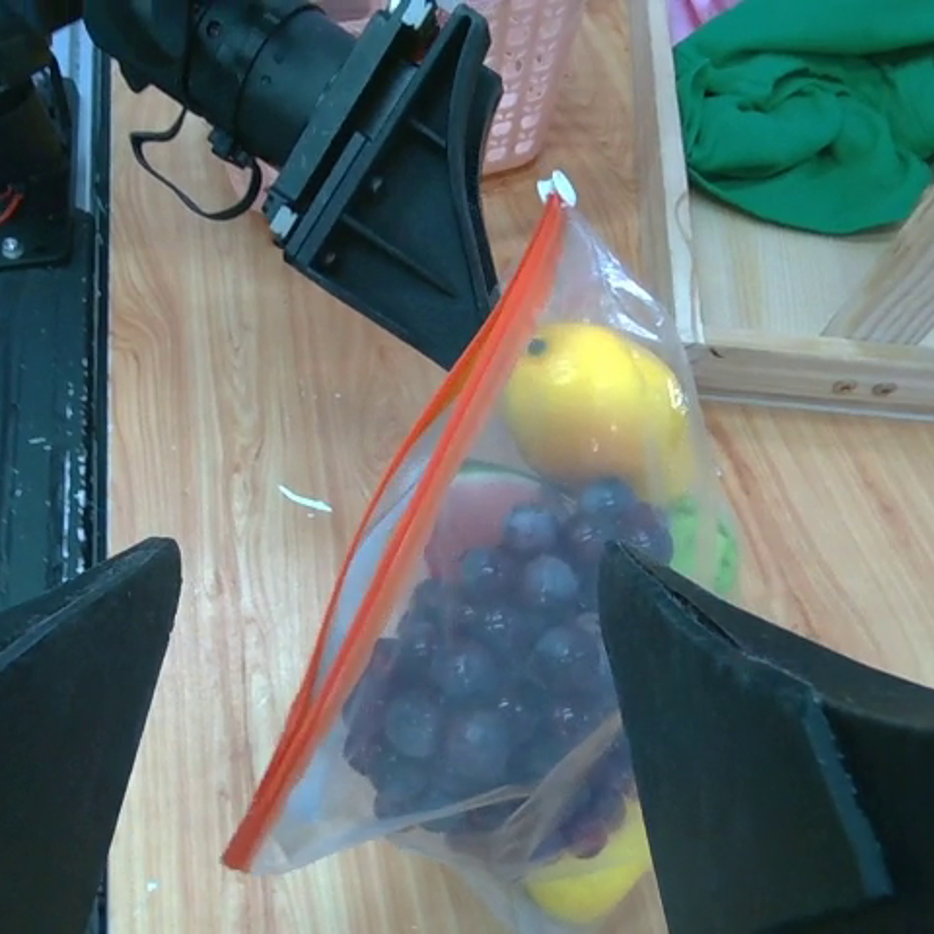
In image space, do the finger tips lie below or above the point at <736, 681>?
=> above
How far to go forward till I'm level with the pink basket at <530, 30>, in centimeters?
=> 38.7
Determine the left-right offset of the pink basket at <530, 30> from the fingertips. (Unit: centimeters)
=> 7.0 to the right
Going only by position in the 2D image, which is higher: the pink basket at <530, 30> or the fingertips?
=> the pink basket at <530, 30>
